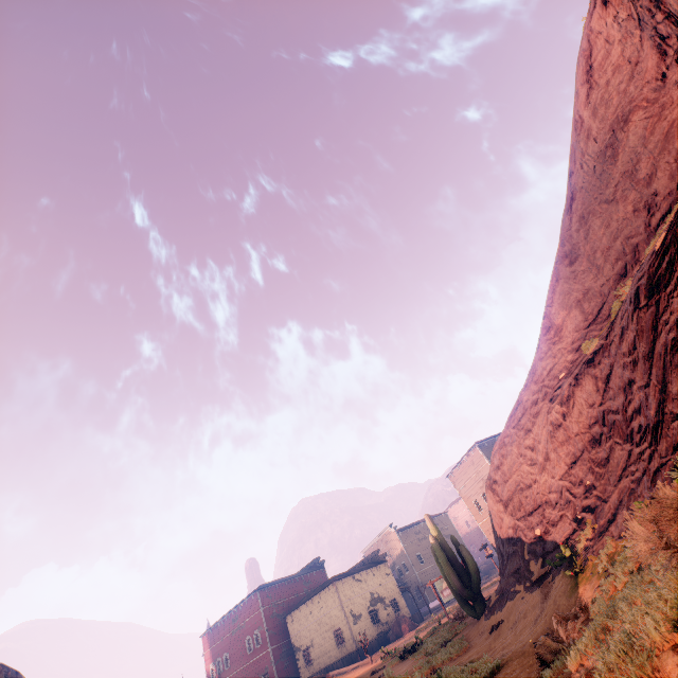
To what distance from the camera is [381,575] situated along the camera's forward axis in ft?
141

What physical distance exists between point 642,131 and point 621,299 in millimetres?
4708

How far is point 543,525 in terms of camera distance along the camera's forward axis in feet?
36.9

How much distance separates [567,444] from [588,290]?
233 inches

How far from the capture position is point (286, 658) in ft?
132

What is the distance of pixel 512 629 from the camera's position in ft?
28.9

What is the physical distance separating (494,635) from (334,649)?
36.7m

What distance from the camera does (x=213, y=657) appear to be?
46844 mm

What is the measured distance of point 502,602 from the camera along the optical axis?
11.1 meters

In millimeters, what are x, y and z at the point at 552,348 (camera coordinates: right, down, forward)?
(9101, 384, 14453)

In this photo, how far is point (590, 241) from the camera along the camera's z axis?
12.7 meters

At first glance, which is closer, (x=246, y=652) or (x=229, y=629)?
(x=246, y=652)

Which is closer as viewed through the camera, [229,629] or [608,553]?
[608,553]

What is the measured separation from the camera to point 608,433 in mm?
9102

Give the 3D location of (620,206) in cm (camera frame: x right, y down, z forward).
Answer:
(904, -427, 1090)

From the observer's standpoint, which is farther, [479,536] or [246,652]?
[479,536]

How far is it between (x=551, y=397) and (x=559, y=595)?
6.83 meters

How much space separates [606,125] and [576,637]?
1356 cm

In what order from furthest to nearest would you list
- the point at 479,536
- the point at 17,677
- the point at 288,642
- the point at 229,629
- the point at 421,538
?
the point at 479,536 → the point at 421,538 → the point at 229,629 → the point at 288,642 → the point at 17,677

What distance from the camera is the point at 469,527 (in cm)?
7756

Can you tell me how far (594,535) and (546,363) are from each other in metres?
7.79

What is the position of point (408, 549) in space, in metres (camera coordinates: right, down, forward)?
(11.39, 34.52, 55.66)

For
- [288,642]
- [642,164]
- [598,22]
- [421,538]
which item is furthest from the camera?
[421,538]
